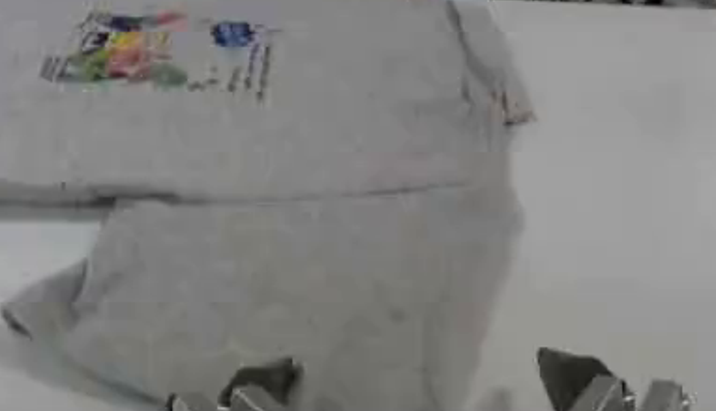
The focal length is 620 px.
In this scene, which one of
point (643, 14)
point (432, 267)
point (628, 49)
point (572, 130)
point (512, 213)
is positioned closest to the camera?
point (432, 267)

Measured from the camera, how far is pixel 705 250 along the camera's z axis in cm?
30.0

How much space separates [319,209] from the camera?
0.317 meters

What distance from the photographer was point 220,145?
0.363m

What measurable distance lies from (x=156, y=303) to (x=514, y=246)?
0.540 ft

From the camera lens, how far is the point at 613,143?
0.386 m

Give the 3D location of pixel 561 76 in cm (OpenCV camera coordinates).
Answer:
(15.6, -9.9, 47.0)

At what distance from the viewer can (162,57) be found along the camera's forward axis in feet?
1.511

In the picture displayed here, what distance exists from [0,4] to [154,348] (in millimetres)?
420

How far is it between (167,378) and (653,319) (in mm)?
201

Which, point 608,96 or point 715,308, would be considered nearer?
point 715,308

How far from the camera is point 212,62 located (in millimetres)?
456

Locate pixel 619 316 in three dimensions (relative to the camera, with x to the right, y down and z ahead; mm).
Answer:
(114, 48, 260)

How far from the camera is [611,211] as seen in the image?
0.325 m

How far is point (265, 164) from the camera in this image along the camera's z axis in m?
0.349

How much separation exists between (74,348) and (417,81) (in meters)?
0.289

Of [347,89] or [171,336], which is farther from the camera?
[347,89]

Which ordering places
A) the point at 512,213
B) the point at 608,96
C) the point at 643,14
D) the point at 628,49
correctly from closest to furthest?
the point at 512,213, the point at 608,96, the point at 628,49, the point at 643,14

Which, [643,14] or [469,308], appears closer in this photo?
[469,308]

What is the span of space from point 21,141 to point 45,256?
4.07 inches

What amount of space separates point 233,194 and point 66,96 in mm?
155

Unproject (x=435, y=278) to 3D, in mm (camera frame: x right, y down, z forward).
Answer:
(36, 33, 278)

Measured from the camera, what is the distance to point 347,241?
0.298m
